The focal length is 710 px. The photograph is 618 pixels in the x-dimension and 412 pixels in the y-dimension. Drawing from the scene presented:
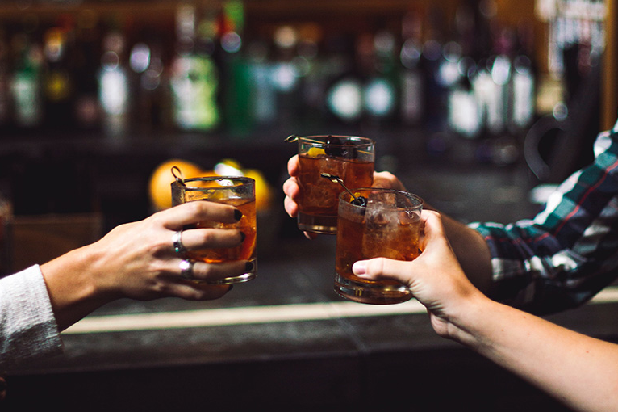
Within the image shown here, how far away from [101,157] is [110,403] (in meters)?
1.66

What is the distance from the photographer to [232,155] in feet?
8.36

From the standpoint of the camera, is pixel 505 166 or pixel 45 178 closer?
pixel 45 178

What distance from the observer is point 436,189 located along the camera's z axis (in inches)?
78.8

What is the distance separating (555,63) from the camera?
3010mm

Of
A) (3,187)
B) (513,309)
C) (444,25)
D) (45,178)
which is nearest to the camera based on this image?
(513,309)

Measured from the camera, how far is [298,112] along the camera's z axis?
283cm

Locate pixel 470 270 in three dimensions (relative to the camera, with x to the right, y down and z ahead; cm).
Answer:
(21, 8, 95)

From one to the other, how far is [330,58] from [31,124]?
1.18 m

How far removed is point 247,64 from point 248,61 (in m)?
0.01

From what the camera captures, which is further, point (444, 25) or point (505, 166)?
point (444, 25)

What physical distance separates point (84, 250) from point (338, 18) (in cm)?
252

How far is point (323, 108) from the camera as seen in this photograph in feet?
9.22

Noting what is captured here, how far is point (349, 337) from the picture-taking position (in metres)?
0.99

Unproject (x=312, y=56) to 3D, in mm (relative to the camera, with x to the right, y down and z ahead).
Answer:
(15, -616, 2925)

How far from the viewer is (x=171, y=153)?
246 centimetres

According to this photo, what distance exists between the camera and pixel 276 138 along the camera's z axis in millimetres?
2625

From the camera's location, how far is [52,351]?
2.49 ft

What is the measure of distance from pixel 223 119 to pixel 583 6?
1.57 m

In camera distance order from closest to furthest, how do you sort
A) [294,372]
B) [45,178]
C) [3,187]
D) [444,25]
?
[294,372]
[45,178]
[3,187]
[444,25]

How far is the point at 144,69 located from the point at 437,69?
1170 millimetres

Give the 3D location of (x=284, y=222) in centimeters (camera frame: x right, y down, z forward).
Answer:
(-6, 4, 184)
